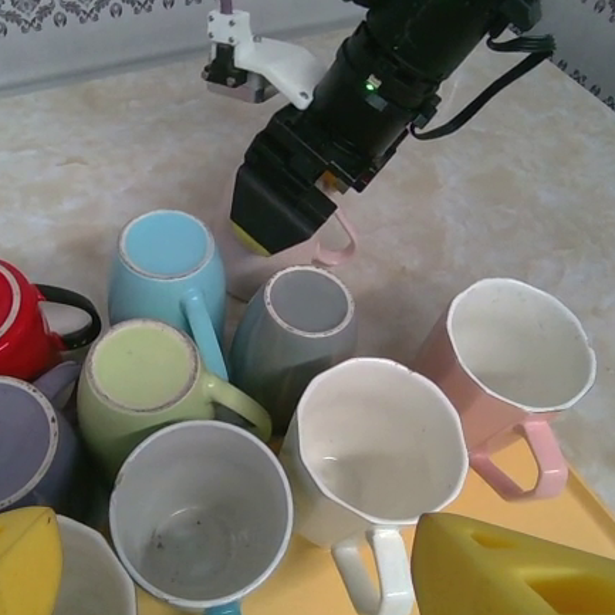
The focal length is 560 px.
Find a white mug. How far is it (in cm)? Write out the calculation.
Position in the image: (379, 443)
Endpoints: (333, 558), (410, 371)
Span in pixels = √((410 - 333)² + (558 - 371)²) = 202 px
True span ≈ 11.1 cm
Distance = focal length · true span / span in pixels = 560 · 11.1 / 202 = 30.8 cm
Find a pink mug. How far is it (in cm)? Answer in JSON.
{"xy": [521, 344], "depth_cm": 33.9}
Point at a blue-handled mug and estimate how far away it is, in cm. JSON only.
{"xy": [199, 516], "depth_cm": 33.5}
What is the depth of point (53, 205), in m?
0.480
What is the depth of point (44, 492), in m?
0.270
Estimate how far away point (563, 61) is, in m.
0.742
